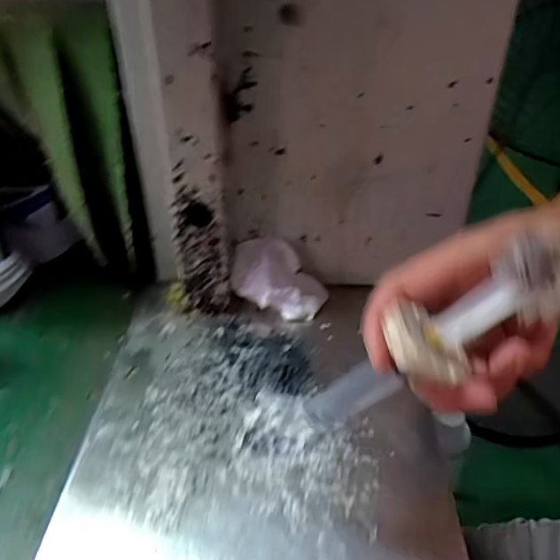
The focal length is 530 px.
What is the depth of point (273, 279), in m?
0.429
